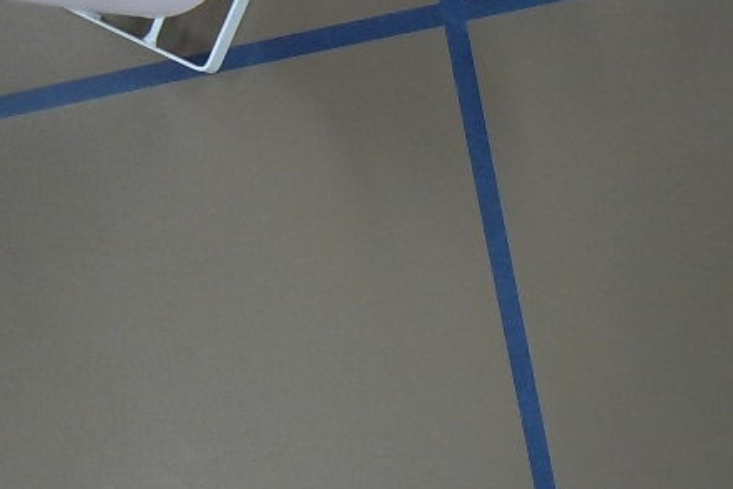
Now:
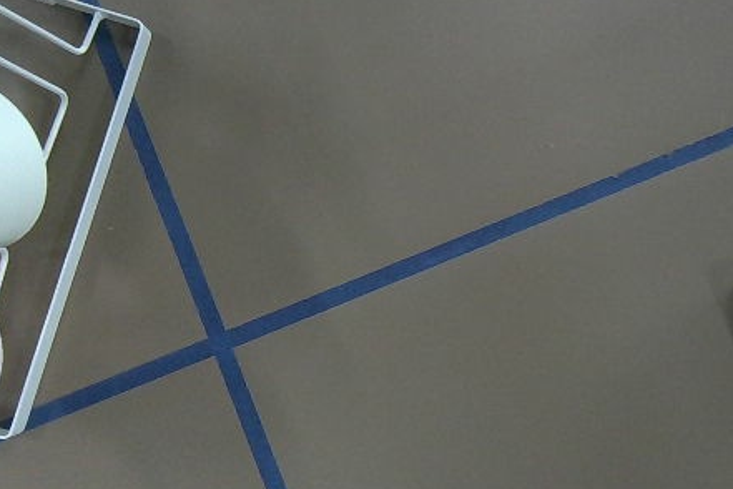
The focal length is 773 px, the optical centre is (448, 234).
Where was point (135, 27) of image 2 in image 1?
out of view
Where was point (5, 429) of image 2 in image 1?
[199, 63]
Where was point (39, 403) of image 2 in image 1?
[238, 42]
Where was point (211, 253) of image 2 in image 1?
out of view
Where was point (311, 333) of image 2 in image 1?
[562, 21]
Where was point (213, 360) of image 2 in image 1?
[441, 30]
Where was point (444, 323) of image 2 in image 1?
[723, 39]
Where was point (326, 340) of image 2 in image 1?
[578, 32]
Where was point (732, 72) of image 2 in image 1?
out of view
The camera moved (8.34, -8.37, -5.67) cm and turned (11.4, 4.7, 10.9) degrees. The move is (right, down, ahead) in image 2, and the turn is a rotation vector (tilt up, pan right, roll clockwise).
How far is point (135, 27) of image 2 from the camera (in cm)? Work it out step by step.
Same point in image 1: out of view, so can't triangulate
Depth by eye ≈ 42.2 cm
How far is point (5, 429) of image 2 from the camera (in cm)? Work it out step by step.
Same point in image 1: (199, 63)
Lens distortion: small
Without the rotation = (199, 63) rotated by (-11.4, -4.7, -10.9) degrees = (118, 272)
Shift in y = 272 - 429 = -157 px
Pixels from centre = 272 - 234 = 38 px
Depth = (focal length · move down - pixels from centre · move ahead) / shift = (773 · (-8.37) - 38 · (-5.67)) / (-157) = (-6470.01 - (-215.46)) / (-157) = -6254.55 / (-157) = 39.8 cm
